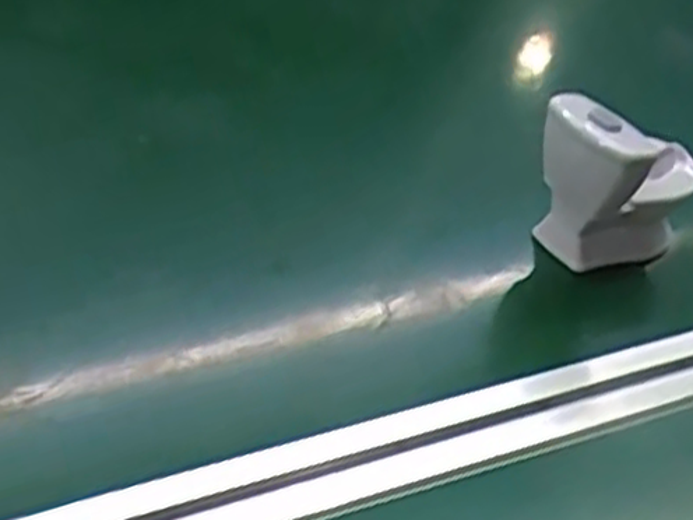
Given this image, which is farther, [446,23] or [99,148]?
[446,23]

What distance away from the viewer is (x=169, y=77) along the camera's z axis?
3.196ft

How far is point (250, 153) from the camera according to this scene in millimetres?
1122

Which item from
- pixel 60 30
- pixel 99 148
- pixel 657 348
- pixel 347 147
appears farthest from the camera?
pixel 347 147

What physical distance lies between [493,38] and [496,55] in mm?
44

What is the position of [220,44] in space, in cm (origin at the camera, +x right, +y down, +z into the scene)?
(-13.8, -23.5, 101.4)

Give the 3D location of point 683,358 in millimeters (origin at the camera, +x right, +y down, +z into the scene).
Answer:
(182, 53, 515)

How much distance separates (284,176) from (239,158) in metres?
0.096

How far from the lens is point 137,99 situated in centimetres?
92.9

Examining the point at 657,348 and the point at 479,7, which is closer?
the point at 657,348

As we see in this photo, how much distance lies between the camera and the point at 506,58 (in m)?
1.297

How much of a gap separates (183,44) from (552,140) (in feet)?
1.797

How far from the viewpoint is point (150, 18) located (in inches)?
35.66

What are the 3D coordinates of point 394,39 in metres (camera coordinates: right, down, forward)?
(0.057, -0.260, 1.109)

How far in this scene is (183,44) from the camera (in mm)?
980

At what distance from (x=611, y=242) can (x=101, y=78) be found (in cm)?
54.7

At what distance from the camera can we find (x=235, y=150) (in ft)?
3.644

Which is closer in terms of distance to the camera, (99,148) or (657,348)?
(657,348)

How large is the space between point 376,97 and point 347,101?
37 millimetres

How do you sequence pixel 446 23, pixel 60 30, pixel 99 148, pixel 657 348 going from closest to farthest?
1. pixel 657 348
2. pixel 60 30
3. pixel 99 148
4. pixel 446 23

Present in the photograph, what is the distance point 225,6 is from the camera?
995 mm

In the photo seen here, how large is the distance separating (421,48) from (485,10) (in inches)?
3.58

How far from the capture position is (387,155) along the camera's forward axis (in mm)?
1307
